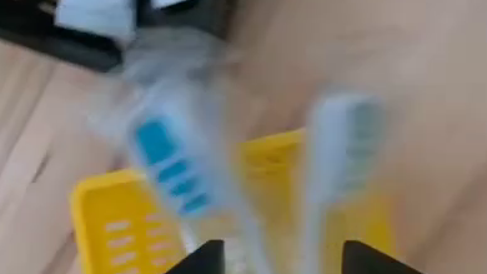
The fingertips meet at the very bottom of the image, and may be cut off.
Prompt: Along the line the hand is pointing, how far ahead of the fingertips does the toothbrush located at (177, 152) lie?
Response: 2.7 centimetres

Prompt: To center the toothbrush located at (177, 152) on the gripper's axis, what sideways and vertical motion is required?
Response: 3.3 centimetres to the left and 2.4 centimetres up

